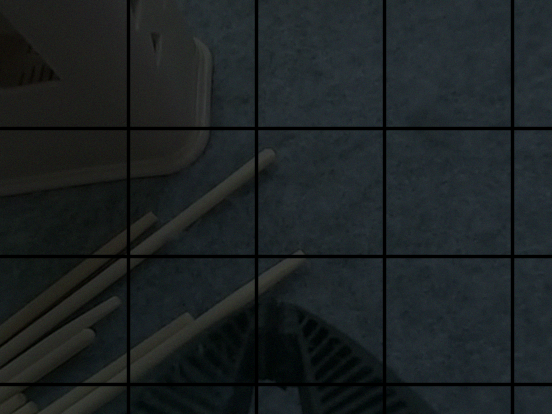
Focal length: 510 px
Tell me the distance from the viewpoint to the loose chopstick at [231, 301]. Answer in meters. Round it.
about 0.18 m
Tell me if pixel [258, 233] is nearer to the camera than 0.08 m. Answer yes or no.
no
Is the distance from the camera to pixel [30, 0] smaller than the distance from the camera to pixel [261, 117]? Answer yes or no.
yes
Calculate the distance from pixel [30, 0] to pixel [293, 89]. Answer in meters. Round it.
about 0.11 m
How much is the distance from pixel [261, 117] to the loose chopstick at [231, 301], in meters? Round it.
about 0.08 m
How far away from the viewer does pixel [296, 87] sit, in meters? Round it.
about 0.22 m
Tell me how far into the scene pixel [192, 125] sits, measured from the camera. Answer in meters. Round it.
about 0.21 m
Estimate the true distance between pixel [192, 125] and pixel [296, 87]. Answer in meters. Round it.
about 0.05 m
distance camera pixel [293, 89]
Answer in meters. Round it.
about 0.22 m
